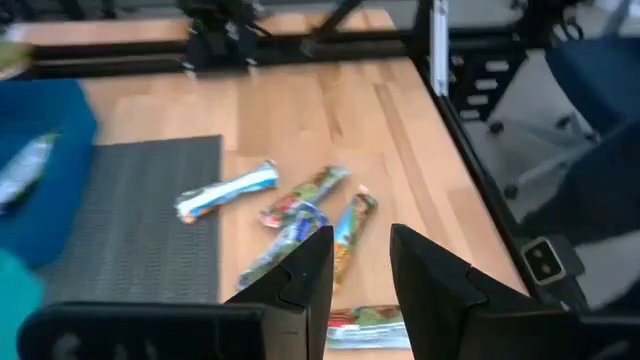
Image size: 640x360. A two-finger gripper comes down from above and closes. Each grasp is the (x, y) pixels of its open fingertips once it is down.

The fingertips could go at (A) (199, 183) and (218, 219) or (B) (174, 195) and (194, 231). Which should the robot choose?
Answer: A

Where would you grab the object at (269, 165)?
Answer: [[212, 179], [227, 218]]

